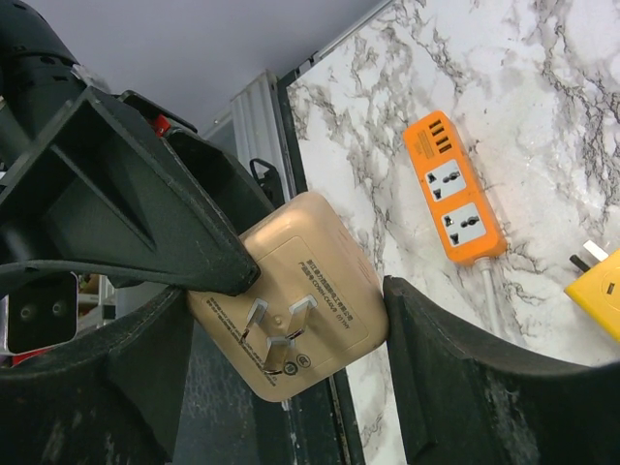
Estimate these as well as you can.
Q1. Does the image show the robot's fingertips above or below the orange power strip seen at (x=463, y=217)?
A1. below

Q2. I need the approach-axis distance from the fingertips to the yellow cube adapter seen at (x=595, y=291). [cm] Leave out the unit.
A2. 5.5

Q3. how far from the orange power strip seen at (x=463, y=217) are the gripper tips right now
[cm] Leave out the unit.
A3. 25.6

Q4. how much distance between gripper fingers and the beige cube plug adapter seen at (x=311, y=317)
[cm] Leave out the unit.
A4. 2.5

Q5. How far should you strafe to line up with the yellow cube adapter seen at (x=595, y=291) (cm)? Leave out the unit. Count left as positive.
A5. -20.1

